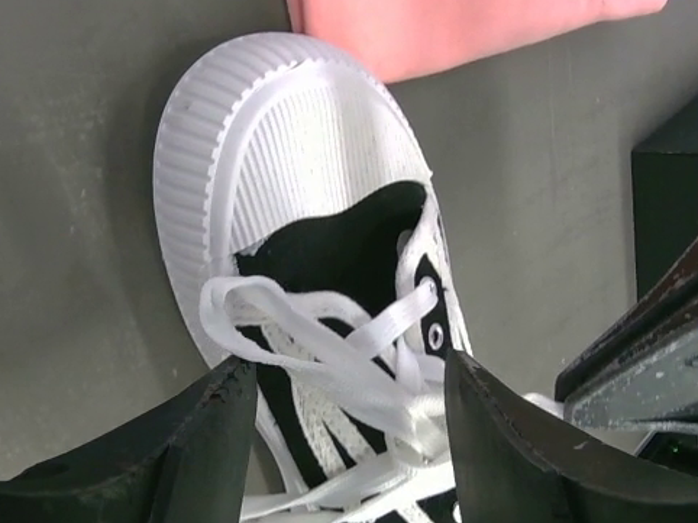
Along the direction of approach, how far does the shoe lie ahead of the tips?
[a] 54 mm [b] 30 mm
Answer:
b
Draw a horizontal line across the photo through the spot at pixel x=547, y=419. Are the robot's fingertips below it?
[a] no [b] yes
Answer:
a
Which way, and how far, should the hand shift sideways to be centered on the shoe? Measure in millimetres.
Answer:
13 mm to the left
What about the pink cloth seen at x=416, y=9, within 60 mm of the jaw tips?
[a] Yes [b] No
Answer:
b
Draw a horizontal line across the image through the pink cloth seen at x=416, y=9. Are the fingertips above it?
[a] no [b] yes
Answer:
a
